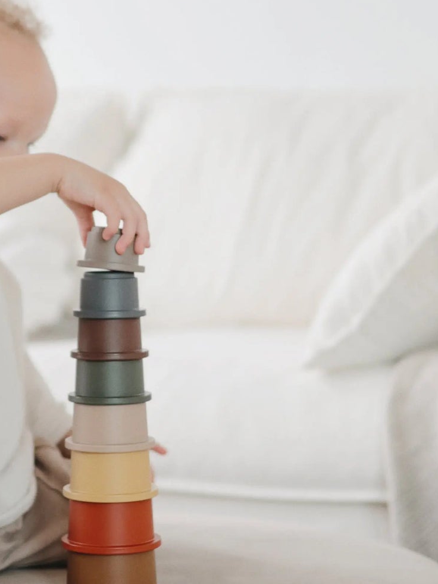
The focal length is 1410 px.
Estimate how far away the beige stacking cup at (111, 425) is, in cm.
114.1
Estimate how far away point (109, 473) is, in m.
1.145
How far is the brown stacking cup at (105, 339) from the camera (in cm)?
113.7
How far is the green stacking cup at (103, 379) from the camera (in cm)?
113.8
